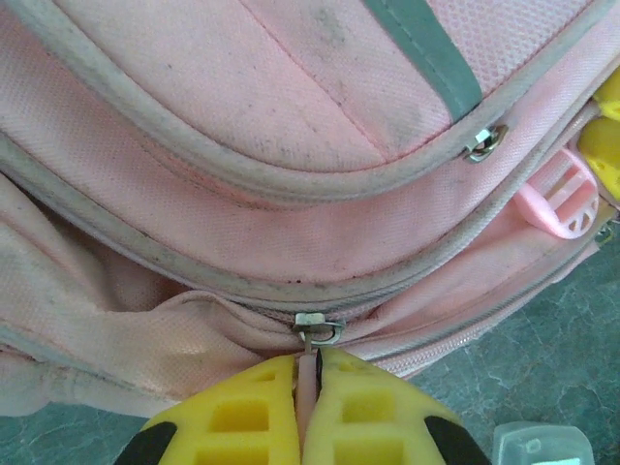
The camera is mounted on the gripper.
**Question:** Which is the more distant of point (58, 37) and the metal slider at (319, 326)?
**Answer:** the metal slider at (319, 326)

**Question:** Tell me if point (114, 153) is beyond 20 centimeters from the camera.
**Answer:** no

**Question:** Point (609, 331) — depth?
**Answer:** approximately 19.0 centimeters

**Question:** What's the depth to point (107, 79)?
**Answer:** approximately 6.6 centimeters

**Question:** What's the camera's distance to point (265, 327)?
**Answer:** approximately 10.0 centimeters

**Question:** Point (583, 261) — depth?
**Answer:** approximately 18.9 centimeters

